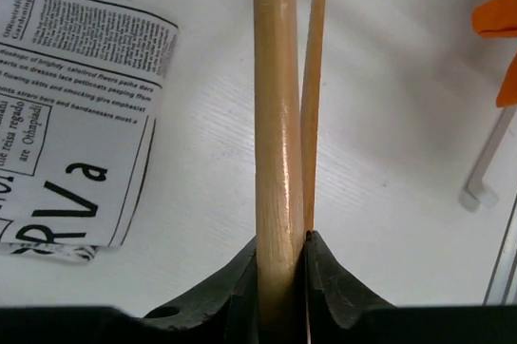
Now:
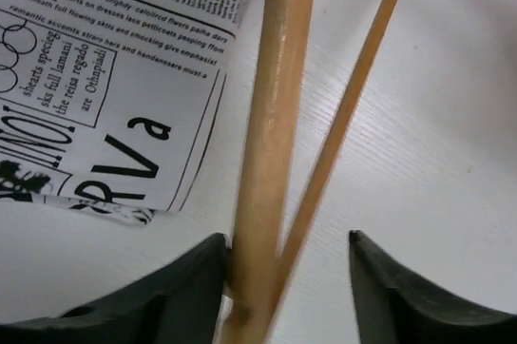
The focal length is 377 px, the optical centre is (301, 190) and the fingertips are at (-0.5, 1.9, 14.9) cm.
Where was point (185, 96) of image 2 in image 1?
[118, 141]
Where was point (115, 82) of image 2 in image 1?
[51, 133]
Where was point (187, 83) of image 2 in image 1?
[119, 129]
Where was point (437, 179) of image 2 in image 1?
[358, 195]
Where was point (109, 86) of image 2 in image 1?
[46, 137]
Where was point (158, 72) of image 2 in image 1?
[91, 121]
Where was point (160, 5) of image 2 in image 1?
[89, 63]
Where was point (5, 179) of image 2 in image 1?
out of view
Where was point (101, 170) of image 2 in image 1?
[41, 214]
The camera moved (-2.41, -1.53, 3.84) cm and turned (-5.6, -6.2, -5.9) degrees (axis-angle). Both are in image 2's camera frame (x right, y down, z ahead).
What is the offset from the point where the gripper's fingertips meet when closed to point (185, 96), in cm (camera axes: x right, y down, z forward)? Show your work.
In image 1: (118, 141)
Lens distortion: small, but the point shifts too little to triangulate reliably
Depth by eye ≈ 26.3 cm
Right of the camera = (x - centre x) · depth / focal length = (185 - 301) · 26.3 / 377 = -8.1 cm
Down from the camera = (y - centre y) · depth / focal length = (96 - 190) · 26.3 / 377 = -6.6 cm
From the fingertips = (right, down, depth) - fingertips = (-8.1, -6.6, 26.3) - (-0.5, 1.9, 14.9) = (-7.6, -8.5, 11.4) cm
Between the fingers? no
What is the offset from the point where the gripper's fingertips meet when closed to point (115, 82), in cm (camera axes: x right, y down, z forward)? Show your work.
In image 1: (51, 133)
Lens distortion: small
With the camera's turn undone = (51, 133) rotated by (5.6, 6.2, 5.9) degrees = (110, 77)
Disparity in x = 110 - 115 = -5 px, too small to triangulate
Depth by eye ≈ 25.9 cm
Right of the camera ≈ -12.9 cm
Down from the camera ≈ -7.6 cm
From the fingertips = (right, down, depth) - fingertips = (-12.9, -7.6, 25.9) - (-0.5, 1.9, 14.9) = (-12.4, -9.5, 11.0) cm
Between the fingers? no
